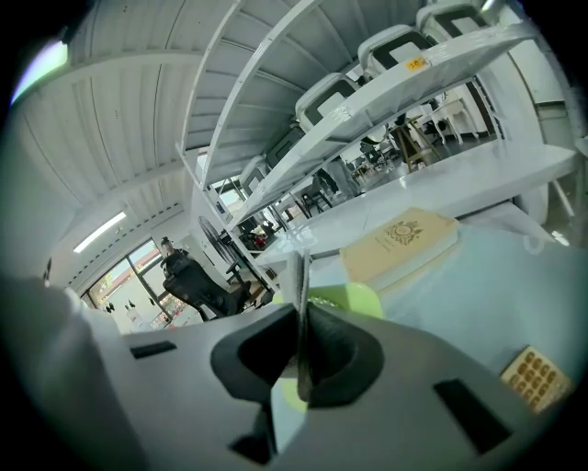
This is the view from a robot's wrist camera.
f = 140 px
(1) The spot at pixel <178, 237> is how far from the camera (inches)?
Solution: 119.0 in.
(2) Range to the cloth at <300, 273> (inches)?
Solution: 4.1 in.
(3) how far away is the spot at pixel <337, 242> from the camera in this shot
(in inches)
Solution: 22.1 in.
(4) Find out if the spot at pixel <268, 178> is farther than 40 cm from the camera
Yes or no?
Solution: Yes.
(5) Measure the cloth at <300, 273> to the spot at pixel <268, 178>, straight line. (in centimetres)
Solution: 57.1 cm.
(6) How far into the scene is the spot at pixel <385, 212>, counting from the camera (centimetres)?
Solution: 49.1 cm.
